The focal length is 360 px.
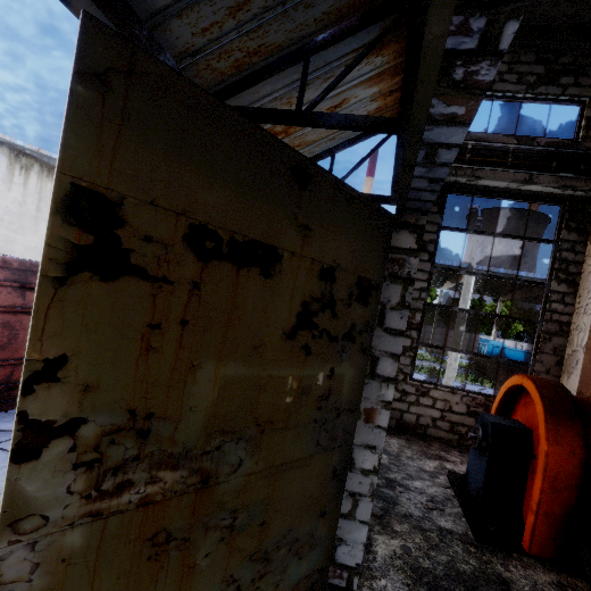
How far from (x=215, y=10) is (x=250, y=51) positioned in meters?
0.37

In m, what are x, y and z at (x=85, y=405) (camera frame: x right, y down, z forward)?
(-1.01, 0.53, 1.75)

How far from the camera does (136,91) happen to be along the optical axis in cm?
178

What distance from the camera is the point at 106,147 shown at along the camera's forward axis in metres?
1.71

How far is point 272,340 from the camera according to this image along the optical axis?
259cm

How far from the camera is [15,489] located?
5.16 feet

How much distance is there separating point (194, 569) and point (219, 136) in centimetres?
272

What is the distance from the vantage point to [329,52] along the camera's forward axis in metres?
2.66

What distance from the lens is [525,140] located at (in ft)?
27.3

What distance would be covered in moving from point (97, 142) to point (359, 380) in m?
2.82

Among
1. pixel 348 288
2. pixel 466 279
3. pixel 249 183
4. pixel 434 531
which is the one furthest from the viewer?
pixel 466 279

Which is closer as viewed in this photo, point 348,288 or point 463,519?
point 348,288

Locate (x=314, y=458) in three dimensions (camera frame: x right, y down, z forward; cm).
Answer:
(17, 145, 312)

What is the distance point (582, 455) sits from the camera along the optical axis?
4.58 metres

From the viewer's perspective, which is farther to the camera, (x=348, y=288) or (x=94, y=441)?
(x=348, y=288)

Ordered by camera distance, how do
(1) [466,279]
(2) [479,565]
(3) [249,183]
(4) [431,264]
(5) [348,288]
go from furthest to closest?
1. (1) [466,279]
2. (4) [431,264]
3. (2) [479,565]
4. (5) [348,288]
5. (3) [249,183]

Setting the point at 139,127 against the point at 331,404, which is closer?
the point at 139,127

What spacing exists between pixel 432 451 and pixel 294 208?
25.3 ft

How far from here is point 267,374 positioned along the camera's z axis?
8.53ft

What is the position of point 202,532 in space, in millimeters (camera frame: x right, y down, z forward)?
(-609, 1570, 2328)

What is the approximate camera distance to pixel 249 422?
2.52 meters

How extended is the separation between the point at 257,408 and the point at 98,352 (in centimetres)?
118

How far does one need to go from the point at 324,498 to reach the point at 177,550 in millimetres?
1532
